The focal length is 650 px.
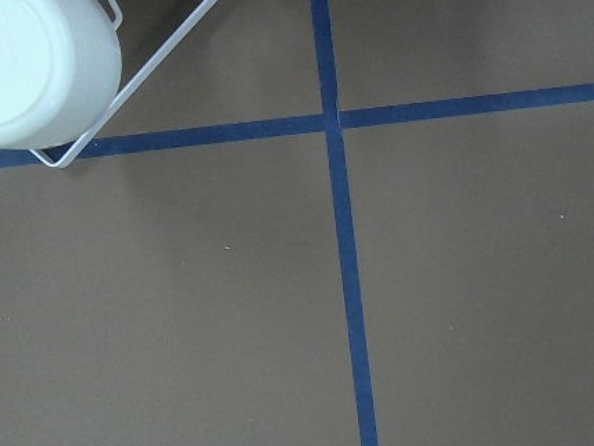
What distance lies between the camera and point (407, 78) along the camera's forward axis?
360 millimetres

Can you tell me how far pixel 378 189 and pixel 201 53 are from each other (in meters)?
0.123

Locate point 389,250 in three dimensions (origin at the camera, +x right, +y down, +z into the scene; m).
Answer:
(0.052, 0.016, 0.364)

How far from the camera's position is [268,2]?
1.164ft

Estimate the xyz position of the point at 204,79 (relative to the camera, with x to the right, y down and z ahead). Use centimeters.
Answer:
(-5.1, -7.8, 35.5)

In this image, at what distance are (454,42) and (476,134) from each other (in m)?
0.052

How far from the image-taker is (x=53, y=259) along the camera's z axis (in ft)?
1.166

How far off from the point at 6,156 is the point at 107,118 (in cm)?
5.9

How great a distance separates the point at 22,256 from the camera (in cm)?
35.5

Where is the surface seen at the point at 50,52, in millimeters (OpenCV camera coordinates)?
(-76, -52, 199)

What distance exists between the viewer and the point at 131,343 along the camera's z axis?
36.0 cm

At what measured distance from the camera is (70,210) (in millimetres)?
355

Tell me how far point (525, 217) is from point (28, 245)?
0.277 metres

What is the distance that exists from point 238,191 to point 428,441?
0.180 metres

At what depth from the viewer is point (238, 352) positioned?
36.3 cm

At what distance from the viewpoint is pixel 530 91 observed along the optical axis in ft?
1.192

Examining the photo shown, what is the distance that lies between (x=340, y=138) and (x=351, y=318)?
0.334ft

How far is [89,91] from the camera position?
8.88 inches
